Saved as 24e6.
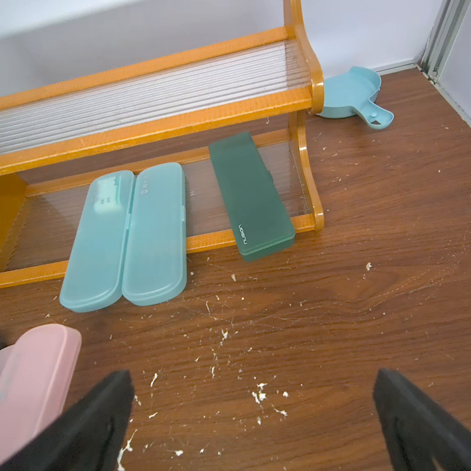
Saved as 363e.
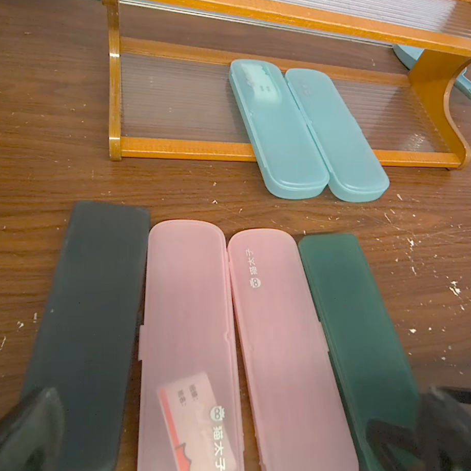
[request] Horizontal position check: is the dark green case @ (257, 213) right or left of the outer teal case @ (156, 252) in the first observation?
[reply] right
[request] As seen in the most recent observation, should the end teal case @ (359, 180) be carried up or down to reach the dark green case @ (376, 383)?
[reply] down
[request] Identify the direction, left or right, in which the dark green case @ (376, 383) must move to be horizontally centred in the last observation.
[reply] left
